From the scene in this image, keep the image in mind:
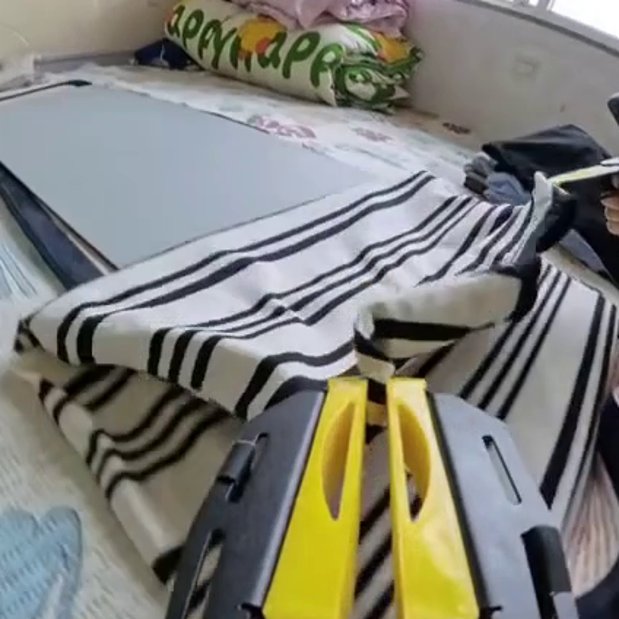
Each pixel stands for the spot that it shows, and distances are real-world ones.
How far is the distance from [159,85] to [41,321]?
5.298ft

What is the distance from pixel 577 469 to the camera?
314mm

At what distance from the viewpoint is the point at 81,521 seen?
0.801 ft

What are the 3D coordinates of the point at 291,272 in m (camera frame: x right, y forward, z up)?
(-0.021, 0.460, 0.042)

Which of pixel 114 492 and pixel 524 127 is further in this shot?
pixel 524 127

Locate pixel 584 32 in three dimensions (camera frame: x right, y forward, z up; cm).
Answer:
(117.8, 138.9, 134.3)

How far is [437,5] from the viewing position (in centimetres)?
175.6

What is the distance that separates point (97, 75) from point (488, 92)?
187.7 cm

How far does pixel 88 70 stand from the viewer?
176.2 cm

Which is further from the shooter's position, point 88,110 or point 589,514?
point 88,110

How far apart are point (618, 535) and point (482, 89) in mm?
2145

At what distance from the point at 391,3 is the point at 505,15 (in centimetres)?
54.8

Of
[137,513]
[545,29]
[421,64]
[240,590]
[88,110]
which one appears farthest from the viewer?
[421,64]

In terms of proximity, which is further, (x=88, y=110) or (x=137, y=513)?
(x=88, y=110)

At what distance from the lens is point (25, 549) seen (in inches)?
8.58

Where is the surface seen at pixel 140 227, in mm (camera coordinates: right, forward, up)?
(-227, 533, 114)

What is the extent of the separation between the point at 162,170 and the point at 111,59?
2.027 meters

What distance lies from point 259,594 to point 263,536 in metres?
0.012

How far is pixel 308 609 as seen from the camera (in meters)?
0.057

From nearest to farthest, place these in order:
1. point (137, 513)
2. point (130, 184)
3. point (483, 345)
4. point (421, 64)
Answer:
point (137, 513)
point (483, 345)
point (130, 184)
point (421, 64)

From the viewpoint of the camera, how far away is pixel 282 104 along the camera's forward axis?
59.90 inches

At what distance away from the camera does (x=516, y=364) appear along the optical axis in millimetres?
414

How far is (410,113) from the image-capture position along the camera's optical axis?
6.545ft
